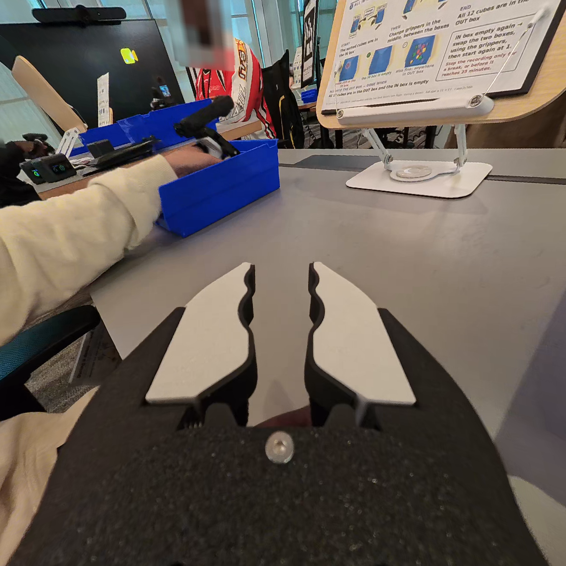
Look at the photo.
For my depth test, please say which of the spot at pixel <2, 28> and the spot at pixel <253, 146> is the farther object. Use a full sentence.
Between the spot at pixel <253, 146> and the spot at pixel <2, 28>, the one that lies farther from the camera is the spot at pixel <2, 28>.
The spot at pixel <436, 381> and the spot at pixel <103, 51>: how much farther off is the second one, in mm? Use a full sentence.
The depth offset of the spot at pixel <103, 51> relative to the spot at pixel <436, 381> is 2726 millimetres.
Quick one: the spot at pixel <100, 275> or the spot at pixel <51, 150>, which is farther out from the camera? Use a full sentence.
Checking the spot at pixel <51, 150> against the spot at pixel <100, 275>, the farther from the camera turns out to be the spot at pixel <51, 150>.
